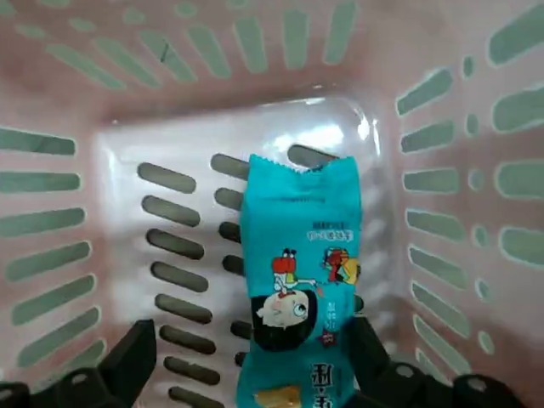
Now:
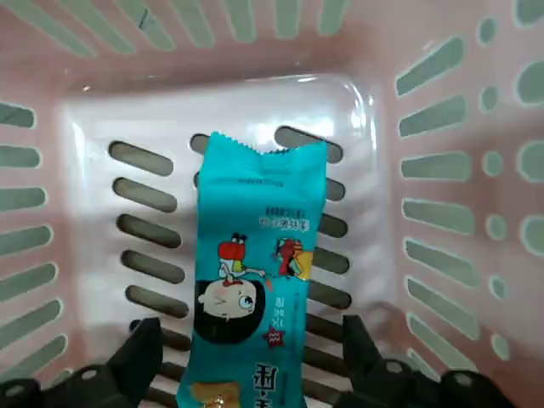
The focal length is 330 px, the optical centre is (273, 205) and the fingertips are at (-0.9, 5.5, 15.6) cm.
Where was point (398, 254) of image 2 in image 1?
[404, 260]
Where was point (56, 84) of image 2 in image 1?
[91, 115]
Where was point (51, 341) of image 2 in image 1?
[91, 345]
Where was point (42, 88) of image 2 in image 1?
[80, 120]
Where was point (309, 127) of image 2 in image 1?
[319, 145]
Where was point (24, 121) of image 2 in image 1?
[66, 150]
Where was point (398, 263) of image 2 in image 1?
[404, 268]
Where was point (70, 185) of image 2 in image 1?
[105, 204]
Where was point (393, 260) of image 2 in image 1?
[400, 265]
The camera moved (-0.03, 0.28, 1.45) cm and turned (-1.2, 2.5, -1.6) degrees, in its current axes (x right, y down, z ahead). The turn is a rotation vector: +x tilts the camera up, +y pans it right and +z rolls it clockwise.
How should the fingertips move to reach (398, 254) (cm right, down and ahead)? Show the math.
Same point in image 1: (404, 260)
Lens distortion: small
With the camera's turn undone = (404, 260) rotated by (1.2, -2.5, 1.6) degrees = (386, 255)
Disparity in x = 386 − 398 = -12 px
Pixels from centre = 386 − 273 = 113 px
Depth = (focal length × move right − pixels from centre × move ahead) / disparity = (330 × (-0.03) − 113 × 1.45) / (-12) = (-9.9 − 163.85) / (-12) = -173.75 / (-12) = 14.5 cm
Right of the camera = (x − centre x) × depth / focal length = (398 − 273) × 14.5 / 330 = 5.5 cm
Down from the camera = (y − centre y) × depth / focal length = (254 − 205) × 14.5 / 330 = 2.2 cm
Offset = (right, down, depth) − fingertips = (5.5, 2.2, 14.5) − (-0.9, 5.5, 15.6) = (6.4, -3.3, -1.1) cm
Between the fingers? no
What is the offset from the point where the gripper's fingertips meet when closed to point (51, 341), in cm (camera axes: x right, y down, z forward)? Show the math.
Same point in image 1: (91, 345)
Lens distortion: small
With the camera's turn undone = (91, 345) rotated by (1.2, -2.5, 1.6) degrees = (70, 335)
Disparity in x = 70 − 51 = 19 px
Pixels from centre = 70 − 273 = -203 px
Depth = (focal length × move right − pixels from centre × move ahead) / disparity = (330 × (-0.03) − (-203) × 1.45) / 19 = (-9.9 − (-294.35)) / 19 = 284.45 / 19 = 15.0 cm
Right of the camera = (x − centre x) × depth / focal length = (51 − 273) × 15.0 / 330 = -10.1 cm
Down from the camera = (y − centre y) × depth / focal length = (341 − 205) × 15.0 / 330 = 6.2 cm
Offset = (right, down, depth) − fingertips = (-10.1, 6.2, 15.0) − (-0.9, 5.5, 15.6) = (-9.2, 0.7, -0.6) cm
Between the fingers? no
